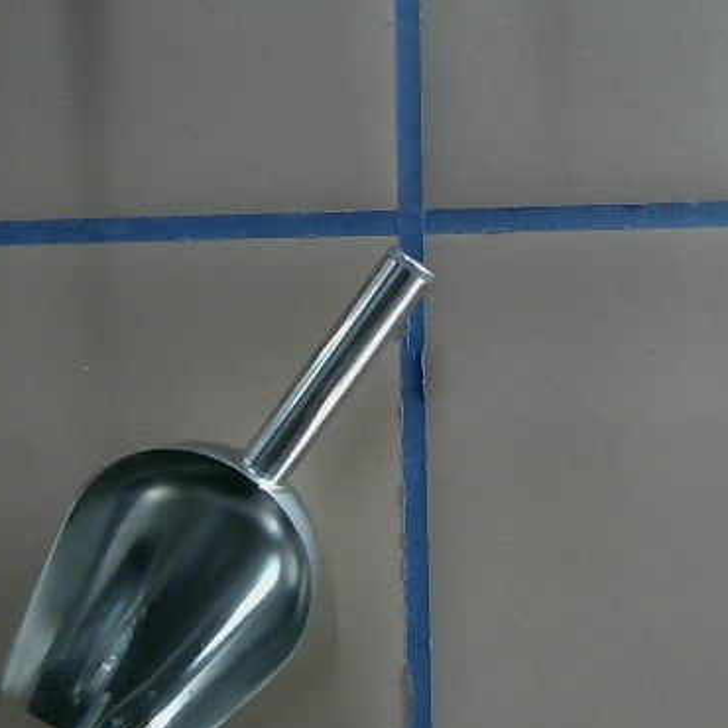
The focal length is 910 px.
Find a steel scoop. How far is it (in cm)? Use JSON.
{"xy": [172, 597], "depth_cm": 33.7}
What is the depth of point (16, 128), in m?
0.372
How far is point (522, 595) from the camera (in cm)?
36.8
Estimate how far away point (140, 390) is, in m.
0.372
